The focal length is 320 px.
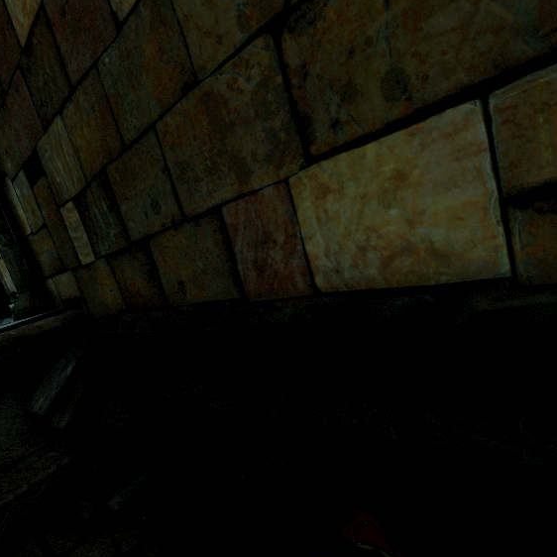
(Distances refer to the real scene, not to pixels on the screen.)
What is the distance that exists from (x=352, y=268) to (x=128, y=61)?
1179mm

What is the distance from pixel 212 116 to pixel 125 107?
0.53 meters

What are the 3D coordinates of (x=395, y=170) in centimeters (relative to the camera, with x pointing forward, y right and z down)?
(76, 29, -26)

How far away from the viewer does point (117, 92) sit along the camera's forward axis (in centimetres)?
135

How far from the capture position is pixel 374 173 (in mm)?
799

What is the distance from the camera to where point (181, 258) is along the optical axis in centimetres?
142

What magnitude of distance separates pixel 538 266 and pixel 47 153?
95.8 inches

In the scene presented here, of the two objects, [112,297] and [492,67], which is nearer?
[492,67]

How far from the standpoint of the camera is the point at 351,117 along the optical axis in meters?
0.79

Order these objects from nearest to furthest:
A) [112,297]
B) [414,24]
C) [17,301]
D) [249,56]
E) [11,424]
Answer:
1. [414,24]
2. [249,56]
3. [112,297]
4. [11,424]
5. [17,301]

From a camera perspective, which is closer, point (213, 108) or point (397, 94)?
point (397, 94)

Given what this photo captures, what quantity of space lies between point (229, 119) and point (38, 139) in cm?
162

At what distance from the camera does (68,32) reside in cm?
144

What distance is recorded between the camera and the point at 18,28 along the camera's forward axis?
67.2 inches

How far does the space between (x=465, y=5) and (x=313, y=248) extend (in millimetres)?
623

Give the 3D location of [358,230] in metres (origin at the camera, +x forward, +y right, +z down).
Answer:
(0.87, 0.22, -0.13)

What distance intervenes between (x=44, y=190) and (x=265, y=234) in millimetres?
1889

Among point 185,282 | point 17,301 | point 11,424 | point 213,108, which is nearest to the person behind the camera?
point 213,108

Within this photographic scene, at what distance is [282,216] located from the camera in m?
1.01

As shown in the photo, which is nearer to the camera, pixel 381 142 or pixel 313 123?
pixel 381 142

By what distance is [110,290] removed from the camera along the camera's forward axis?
1992 millimetres

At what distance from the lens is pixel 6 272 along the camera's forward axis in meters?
3.45

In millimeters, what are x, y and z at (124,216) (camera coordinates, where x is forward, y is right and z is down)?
(1620, -767, -314)
